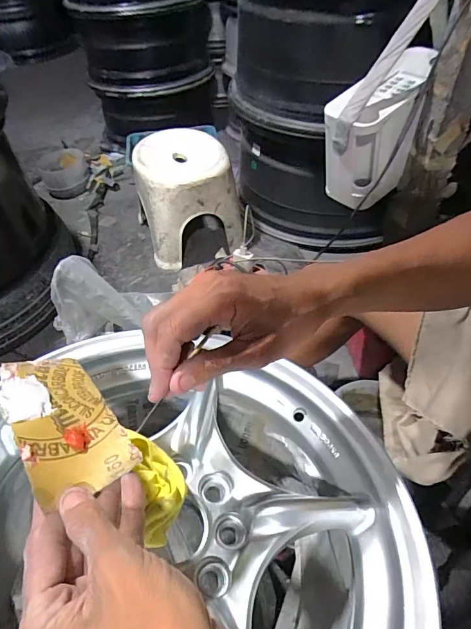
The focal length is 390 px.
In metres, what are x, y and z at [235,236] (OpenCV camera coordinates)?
(-0.004, -0.187, 1.018)

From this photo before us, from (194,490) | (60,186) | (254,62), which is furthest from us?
(60,186)

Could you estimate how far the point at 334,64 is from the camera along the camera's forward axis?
2.586ft

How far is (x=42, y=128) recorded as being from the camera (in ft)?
4.702

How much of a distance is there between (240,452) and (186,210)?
23.34 inches

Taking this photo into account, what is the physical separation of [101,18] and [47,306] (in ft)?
2.538

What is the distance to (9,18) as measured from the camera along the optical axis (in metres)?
1.669

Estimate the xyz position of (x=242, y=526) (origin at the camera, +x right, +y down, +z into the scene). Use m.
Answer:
(0.005, 0.185, 0.326)

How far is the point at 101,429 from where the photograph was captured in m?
0.263

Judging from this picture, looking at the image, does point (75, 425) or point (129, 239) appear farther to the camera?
point (129, 239)

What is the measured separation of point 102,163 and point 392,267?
117.6cm

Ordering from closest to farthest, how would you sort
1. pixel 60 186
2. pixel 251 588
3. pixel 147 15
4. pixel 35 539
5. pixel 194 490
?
pixel 35 539 < pixel 251 588 < pixel 194 490 < pixel 147 15 < pixel 60 186

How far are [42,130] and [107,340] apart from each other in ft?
4.391

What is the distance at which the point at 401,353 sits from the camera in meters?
0.617

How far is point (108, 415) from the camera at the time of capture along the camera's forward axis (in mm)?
273

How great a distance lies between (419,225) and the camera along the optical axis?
0.758 meters

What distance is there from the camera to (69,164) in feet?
3.941

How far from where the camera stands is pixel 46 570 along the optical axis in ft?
0.599

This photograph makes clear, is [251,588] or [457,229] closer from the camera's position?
[251,588]

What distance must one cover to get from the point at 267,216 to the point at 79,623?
3.300 ft

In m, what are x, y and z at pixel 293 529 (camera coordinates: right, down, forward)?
(0.047, 0.180, 0.314)

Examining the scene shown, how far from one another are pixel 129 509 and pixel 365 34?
840mm

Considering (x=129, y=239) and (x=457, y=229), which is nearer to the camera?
(x=457, y=229)
